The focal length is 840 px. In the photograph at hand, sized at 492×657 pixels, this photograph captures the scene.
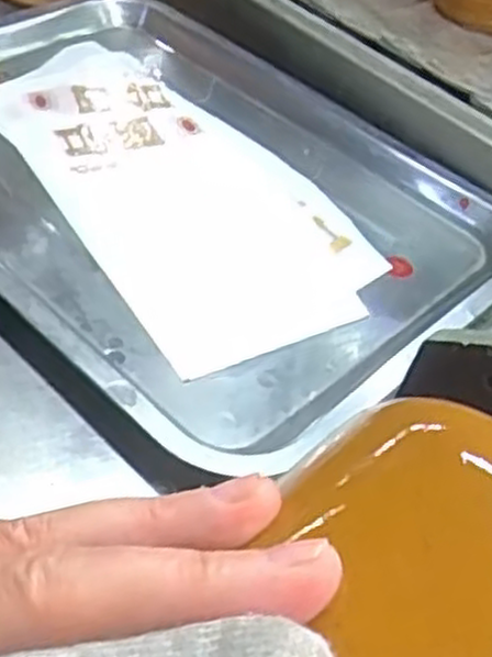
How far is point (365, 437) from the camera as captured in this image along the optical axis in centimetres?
19.1

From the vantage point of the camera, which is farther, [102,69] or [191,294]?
[102,69]

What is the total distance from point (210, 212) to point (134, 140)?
0.234ft

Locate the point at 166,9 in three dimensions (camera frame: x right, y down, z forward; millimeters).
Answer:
(-57, -227, 584)

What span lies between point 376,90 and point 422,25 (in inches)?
4.56

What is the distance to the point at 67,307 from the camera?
384 millimetres

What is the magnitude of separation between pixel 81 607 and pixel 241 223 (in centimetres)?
33.4

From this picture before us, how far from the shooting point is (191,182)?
0.478m

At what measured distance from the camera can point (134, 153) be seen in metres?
0.485

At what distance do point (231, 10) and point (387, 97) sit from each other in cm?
13.6

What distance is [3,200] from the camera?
43.4 cm

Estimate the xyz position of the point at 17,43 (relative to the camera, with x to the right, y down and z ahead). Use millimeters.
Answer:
(-151, -188, 534)

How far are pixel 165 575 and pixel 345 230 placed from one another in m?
0.335

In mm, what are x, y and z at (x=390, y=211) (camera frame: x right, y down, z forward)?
(81, -67, 482)

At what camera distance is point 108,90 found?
52.4 centimetres

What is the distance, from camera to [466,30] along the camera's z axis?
0.609 meters

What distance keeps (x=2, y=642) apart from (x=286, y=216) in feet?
1.146

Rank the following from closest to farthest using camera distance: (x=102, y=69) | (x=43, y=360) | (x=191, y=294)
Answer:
(x=43, y=360) < (x=191, y=294) < (x=102, y=69)

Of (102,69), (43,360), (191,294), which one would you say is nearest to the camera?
(43,360)

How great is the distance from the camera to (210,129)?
517mm

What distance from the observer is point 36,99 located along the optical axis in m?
0.506

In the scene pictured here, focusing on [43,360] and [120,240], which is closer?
[43,360]
